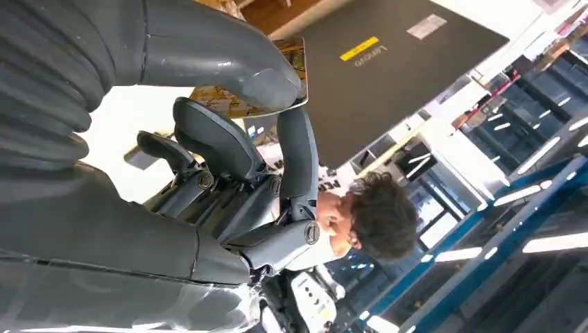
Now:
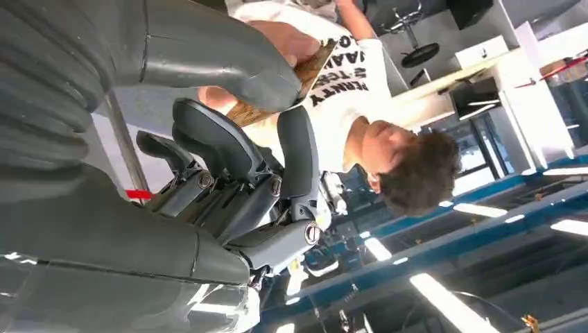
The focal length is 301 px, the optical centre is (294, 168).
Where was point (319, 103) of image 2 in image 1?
hidden
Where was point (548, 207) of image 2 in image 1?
[512, 234]
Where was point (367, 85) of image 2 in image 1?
[340, 183]
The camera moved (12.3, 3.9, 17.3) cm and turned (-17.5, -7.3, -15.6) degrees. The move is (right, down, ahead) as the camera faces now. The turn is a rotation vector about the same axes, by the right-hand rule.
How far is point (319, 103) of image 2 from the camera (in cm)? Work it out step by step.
In image 1: hidden, so can't triangulate
Depth by eye ≈ 89.3 cm
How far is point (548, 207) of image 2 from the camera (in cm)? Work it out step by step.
In image 1: (512, 234)
Lens distortion: small
With the camera's turn undone = (512, 234) rotated by (17.5, 7.3, 15.6) degrees = (547, 208)
Shift in x = 547 − 548 = -1 px, too small to triangulate
Depth by eye ≈ 343.8 cm
